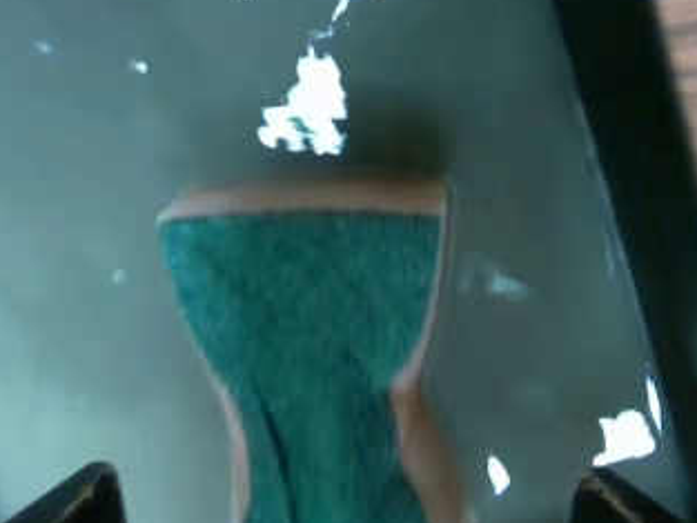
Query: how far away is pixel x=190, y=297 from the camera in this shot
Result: 5.5 inches
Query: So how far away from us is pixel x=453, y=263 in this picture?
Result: 6.2 inches
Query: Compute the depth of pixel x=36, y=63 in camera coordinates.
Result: 6.0 inches
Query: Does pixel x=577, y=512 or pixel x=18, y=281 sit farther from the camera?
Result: pixel x=18, y=281
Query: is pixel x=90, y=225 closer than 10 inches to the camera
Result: yes
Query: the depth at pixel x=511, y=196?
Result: 6.0 inches
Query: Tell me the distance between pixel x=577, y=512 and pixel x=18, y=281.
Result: 5.3 inches
